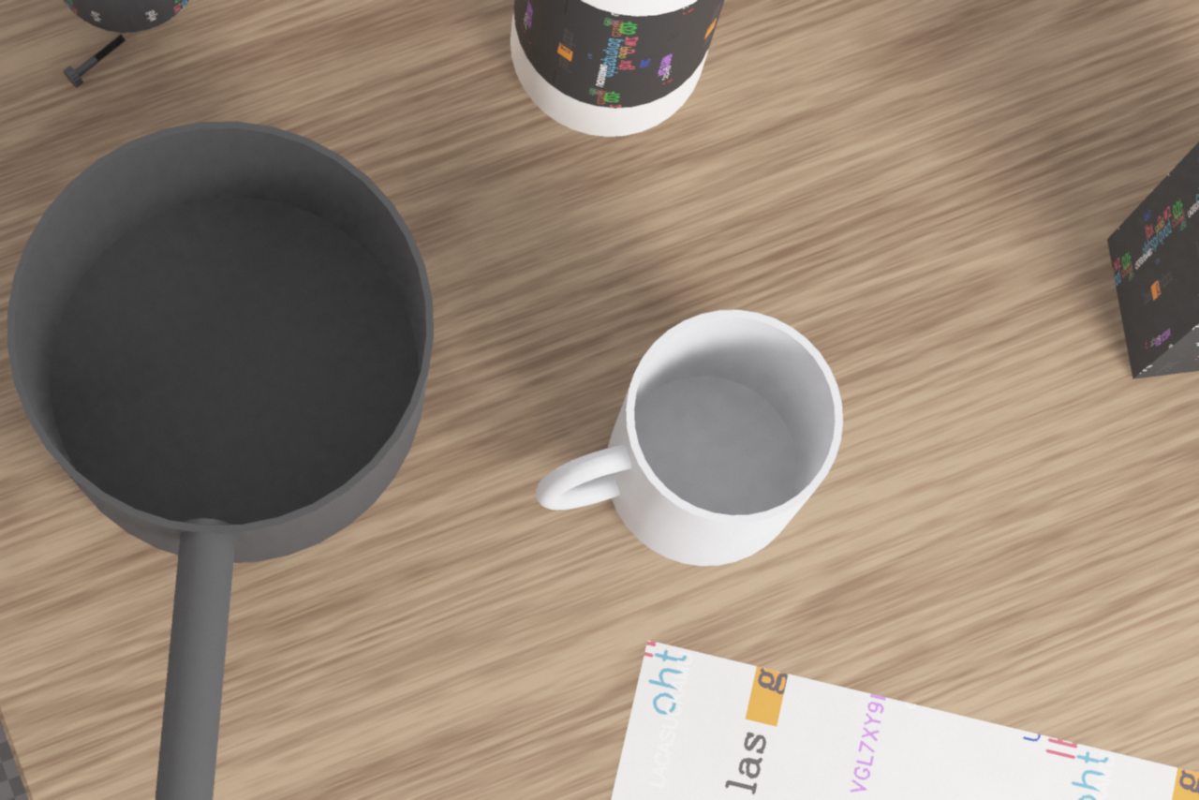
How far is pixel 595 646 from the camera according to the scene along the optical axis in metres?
1.169

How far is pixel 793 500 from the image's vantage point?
107.5 centimetres

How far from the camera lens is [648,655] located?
1169mm

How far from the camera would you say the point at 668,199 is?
121.3 cm

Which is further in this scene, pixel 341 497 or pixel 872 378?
pixel 872 378

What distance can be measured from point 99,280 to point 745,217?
0.285 m

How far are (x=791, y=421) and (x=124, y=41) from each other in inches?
13.37

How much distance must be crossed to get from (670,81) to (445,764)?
1.004ft

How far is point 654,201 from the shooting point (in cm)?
121.3

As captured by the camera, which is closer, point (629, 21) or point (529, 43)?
point (629, 21)

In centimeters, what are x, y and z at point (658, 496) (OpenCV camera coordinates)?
(2.4, 3.8, 107.9)

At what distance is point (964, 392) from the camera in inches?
47.41

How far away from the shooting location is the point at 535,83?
1.195 m

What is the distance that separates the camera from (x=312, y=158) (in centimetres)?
112.1

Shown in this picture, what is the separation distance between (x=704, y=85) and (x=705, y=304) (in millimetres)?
102

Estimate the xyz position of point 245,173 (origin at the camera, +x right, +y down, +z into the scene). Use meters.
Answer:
(-0.151, -0.097, 1.164)

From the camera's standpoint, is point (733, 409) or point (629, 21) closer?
point (629, 21)
